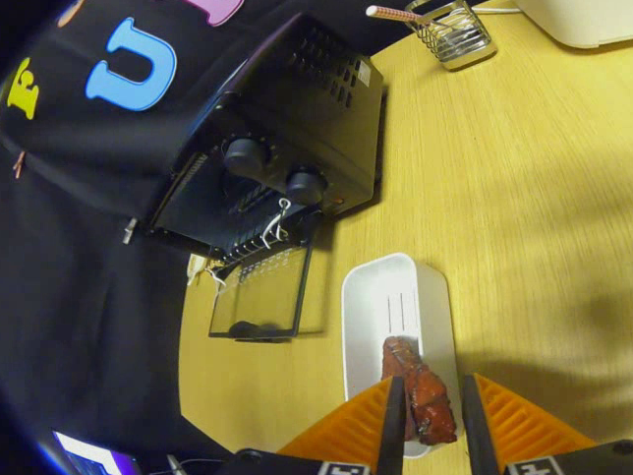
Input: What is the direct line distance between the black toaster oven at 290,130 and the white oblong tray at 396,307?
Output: 19 centimetres.
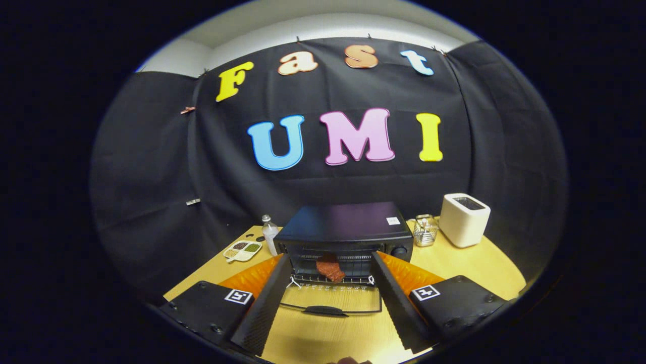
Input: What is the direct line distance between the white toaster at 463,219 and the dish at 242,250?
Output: 82 centimetres.
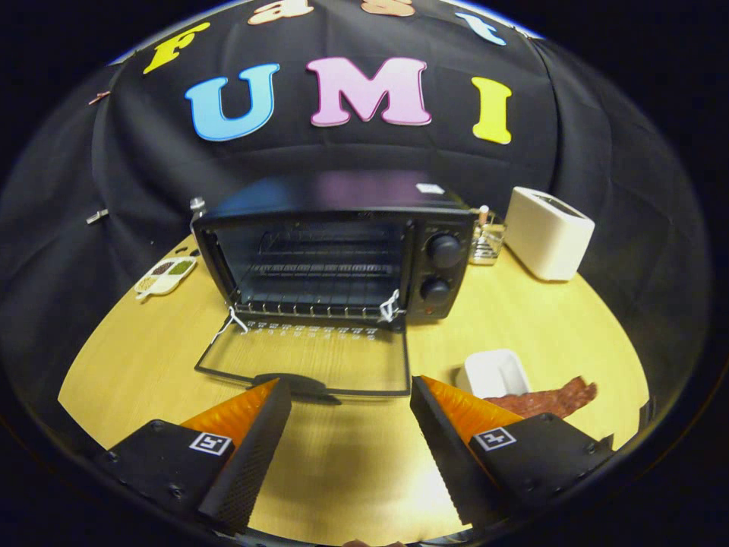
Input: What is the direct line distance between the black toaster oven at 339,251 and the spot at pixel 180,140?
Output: 71 centimetres.
